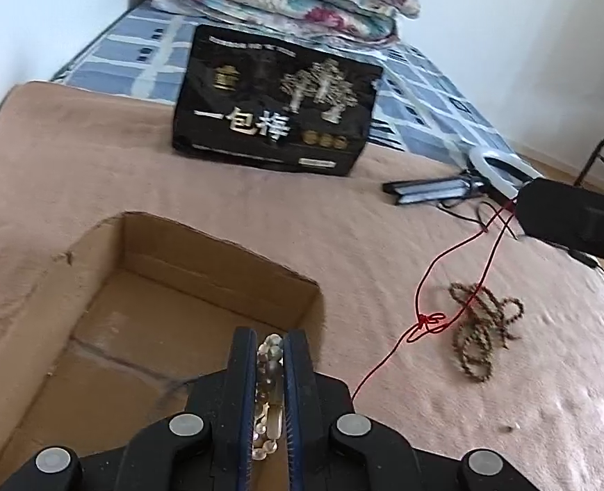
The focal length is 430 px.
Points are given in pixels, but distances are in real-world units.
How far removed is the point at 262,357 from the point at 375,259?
1.129ft

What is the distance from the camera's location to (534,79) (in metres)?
1.724

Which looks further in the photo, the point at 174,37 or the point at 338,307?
the point at 174,37

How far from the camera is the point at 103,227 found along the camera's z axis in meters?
0.281

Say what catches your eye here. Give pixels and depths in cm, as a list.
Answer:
- tan blanket [509,434]: 32.9 cm
- cardboard box [99,281]: 29.7 cm

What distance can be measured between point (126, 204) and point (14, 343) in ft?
0.697

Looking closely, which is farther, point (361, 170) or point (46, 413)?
point (361, 170)

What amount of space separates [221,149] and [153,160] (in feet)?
0.260

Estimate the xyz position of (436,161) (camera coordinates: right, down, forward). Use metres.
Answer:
(0.235, -0.144, 0.709)

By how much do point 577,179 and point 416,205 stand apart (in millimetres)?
1848

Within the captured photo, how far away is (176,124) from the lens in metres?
0.451

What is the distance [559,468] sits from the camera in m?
0.312

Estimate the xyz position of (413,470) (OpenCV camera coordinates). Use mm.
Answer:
(21, 40, 68)

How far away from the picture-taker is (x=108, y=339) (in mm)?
277

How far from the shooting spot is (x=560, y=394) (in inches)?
15.05

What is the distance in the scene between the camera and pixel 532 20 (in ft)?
4.992

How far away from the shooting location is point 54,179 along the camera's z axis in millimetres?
380
